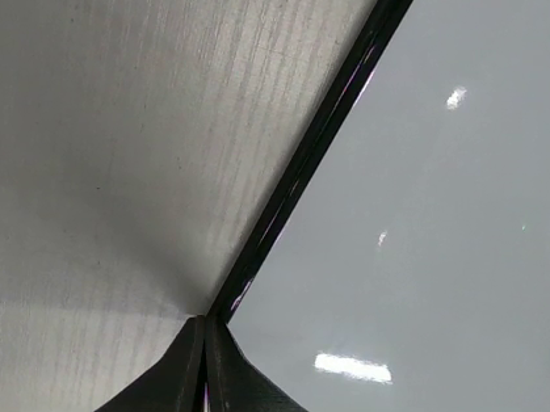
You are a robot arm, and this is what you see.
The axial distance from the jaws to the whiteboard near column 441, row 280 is 1.8cm.
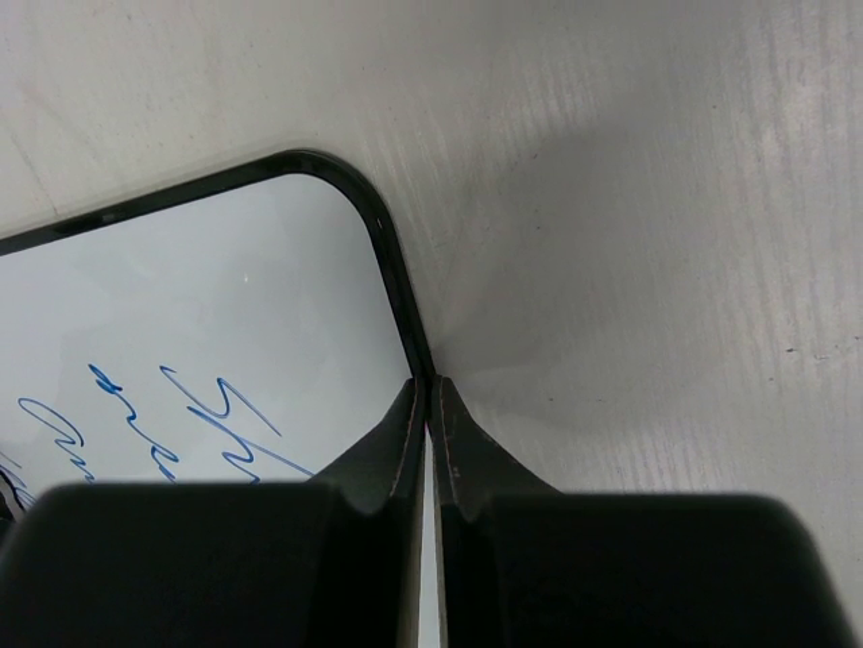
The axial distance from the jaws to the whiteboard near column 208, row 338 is 3.1cm.
